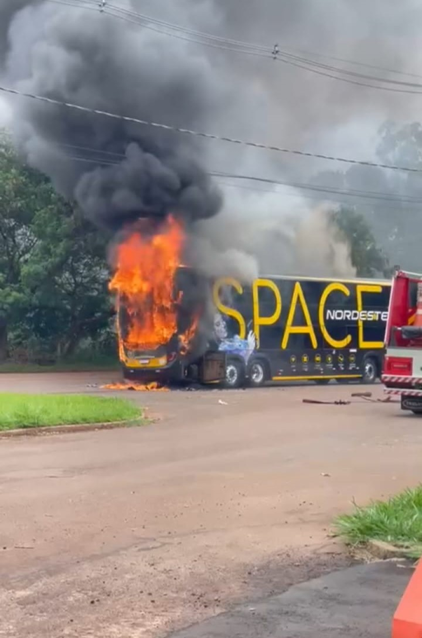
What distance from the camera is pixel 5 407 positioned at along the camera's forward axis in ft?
48.1

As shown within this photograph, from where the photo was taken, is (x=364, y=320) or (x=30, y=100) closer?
(x=30, y=100)

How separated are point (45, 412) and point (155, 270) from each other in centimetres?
1066

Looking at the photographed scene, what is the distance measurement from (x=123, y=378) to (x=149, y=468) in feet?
52.9

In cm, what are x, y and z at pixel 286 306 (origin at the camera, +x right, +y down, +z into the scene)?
(220, -36, 2756)

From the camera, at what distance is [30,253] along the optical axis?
3566 centimetres

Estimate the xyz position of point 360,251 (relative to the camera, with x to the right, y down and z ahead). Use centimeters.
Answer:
(570, -257, 3612)

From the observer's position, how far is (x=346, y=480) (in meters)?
9.91

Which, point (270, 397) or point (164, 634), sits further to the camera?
point (270, 397)

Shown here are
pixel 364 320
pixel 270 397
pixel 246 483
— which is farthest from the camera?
pixel 364 320

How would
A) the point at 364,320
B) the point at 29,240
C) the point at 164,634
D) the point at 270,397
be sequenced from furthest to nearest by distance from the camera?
1. the point at 29,240
2. the point at 364,320
3. the point at 270,397
4. the point at 164,634

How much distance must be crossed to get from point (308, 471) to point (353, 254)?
26.2 m

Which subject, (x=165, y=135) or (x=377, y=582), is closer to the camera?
(x=377, y=582)

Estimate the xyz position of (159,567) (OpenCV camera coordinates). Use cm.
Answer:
(-35, 166, 632)

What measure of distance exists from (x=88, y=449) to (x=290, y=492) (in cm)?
384

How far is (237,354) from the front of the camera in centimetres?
2623

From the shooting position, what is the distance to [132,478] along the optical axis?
9.99m

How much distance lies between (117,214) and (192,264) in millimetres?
2360

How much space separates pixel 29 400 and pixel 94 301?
19730 mm

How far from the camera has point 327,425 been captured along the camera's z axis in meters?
15.7

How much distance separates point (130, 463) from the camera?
11094mm

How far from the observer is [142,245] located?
24969mm

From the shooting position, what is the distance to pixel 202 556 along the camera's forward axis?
21.8 ft
